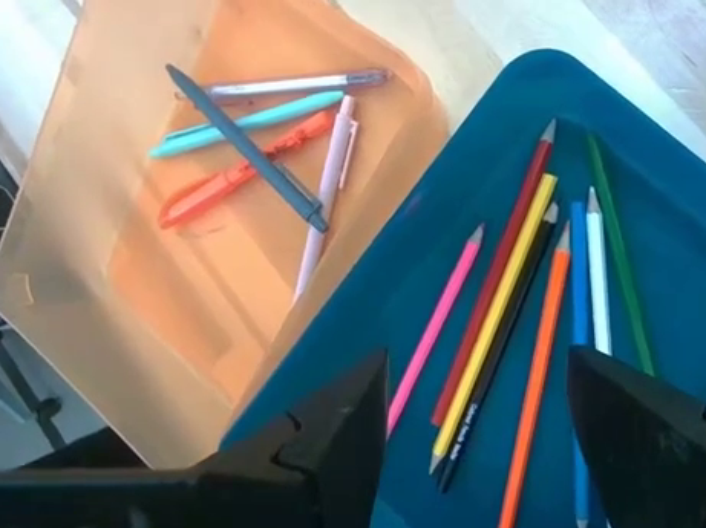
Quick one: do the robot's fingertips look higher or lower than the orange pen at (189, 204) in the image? lower
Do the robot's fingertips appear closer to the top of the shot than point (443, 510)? yes
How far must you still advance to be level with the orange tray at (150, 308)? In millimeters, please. 221
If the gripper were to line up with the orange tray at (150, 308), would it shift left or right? left
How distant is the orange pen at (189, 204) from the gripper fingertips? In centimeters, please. 27.6
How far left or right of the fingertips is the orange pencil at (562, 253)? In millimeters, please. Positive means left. -54
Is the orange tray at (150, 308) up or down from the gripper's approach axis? down
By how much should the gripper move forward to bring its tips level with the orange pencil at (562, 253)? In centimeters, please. 13.5
